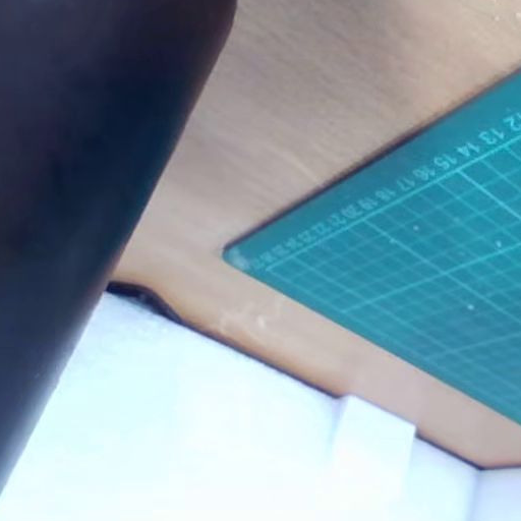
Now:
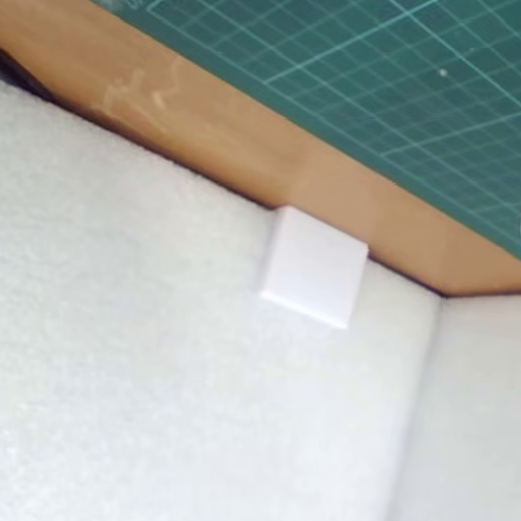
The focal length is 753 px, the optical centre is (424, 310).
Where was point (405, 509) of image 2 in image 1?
out of view
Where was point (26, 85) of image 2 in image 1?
[165, 314]
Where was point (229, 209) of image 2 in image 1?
[305, 398]
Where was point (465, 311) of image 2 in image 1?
[495, 480]
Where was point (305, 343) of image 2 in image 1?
[363, 510]
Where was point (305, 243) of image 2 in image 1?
[366, 424]
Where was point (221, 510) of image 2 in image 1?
out of view
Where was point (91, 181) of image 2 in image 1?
[204, 381]
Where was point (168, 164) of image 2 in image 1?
[261, 365]
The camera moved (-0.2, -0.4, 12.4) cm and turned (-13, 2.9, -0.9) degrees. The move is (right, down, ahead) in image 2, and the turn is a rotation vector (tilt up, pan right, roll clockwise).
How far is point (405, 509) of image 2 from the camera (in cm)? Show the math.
Same point in image 1: out of view, so can't triangulate
Estimated depth ≈ 58.9 cm
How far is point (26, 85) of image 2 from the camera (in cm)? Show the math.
Same point in image 1: (165, 314)
Lens distortion: too large to triangulate
Estimated depth ≈ 43.2 cm
